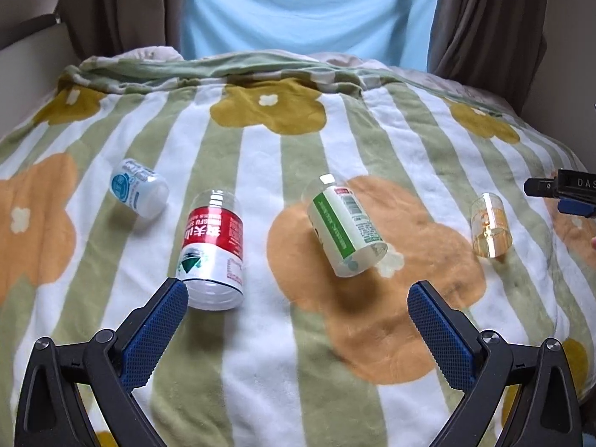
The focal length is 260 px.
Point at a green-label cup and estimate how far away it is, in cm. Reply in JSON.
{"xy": [345, 229], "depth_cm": 26.1}
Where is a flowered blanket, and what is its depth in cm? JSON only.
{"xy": [265, 355], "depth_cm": 21.2}
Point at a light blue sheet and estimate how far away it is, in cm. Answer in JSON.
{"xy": [308, 2], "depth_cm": 83.2}
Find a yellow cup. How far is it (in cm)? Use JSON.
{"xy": [490, 225], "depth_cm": 28.7}
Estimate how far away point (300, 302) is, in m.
0.261
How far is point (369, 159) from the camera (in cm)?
44.4
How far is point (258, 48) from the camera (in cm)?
95.9
